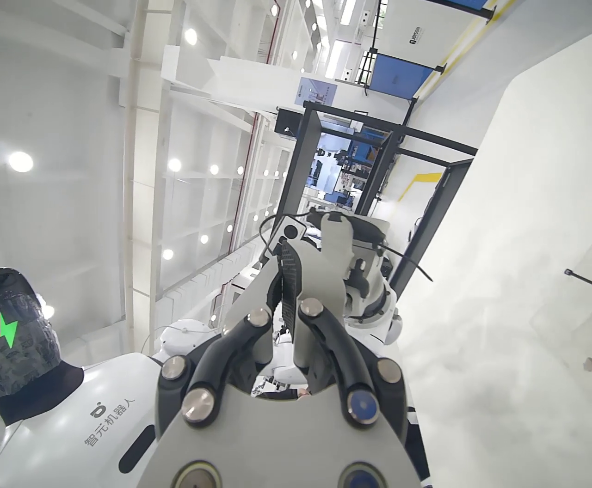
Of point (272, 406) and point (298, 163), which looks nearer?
point (272, 406)

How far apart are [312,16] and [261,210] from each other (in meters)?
4.556

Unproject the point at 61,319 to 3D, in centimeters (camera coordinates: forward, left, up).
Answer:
(260.7, 281.9, -96.4)

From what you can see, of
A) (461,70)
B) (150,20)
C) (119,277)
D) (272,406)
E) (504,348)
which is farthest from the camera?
(119,277)

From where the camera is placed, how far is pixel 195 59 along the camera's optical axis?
256.0cm

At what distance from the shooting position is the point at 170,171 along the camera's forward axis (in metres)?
3.190

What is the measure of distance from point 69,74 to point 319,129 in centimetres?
265.5

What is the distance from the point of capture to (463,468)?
23.3cm

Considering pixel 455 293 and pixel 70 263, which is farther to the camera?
pixel 70 263

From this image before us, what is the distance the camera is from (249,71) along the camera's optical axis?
3.042 m

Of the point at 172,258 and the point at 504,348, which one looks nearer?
the point at 504,348

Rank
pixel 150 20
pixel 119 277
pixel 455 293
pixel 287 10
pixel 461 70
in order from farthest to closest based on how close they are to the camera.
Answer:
pixel 287 10, pixel 119 277, pixel 461 70, pixel 150 20, pixel 455 293

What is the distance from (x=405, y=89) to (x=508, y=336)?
15.160 feet

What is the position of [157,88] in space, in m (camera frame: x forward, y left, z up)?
(2.414, 1.498, 1.720)

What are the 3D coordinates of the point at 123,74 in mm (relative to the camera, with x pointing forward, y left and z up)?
(2278, 1817, 1825)

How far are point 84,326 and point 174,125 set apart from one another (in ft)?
9.848

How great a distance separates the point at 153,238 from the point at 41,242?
1.101 meters

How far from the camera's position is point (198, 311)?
4.607m

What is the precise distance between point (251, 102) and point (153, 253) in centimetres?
252.8

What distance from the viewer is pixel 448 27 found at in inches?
94.40

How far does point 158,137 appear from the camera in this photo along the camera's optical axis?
261.7cm

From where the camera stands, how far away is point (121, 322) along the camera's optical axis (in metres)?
3.405

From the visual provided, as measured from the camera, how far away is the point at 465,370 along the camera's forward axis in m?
0.297
